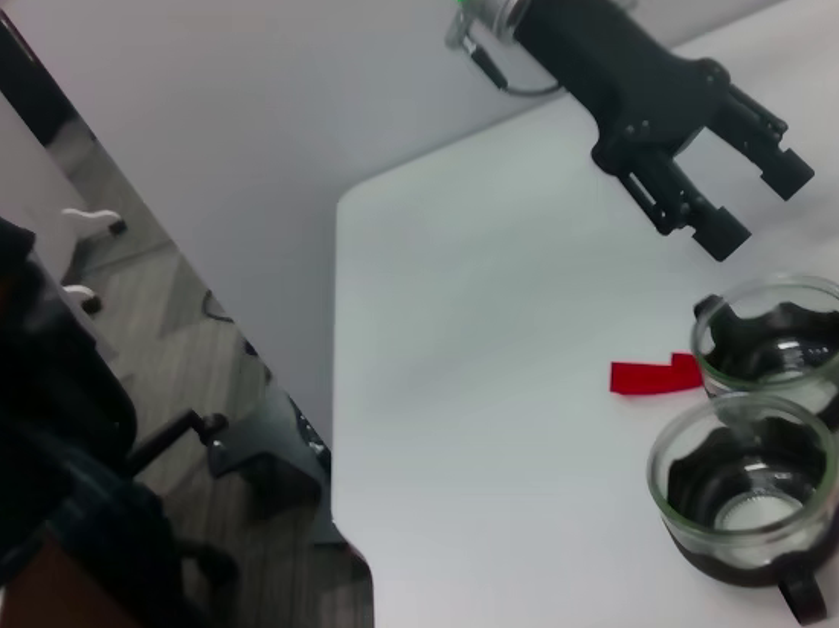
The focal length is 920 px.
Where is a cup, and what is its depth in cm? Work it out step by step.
Location: (743, 471)
Edges: (727, 583), (767, 395)
Apparent size = √((767 - 727)² + (583 - 395)²) = 192 px
Real size ≈ 8.2 cm
Depth = focal length · real size / apparent size = 920 · 8.2 / 192 = 39.3 cm
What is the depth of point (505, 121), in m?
0.801
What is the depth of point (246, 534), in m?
1.731
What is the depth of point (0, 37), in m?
3.347
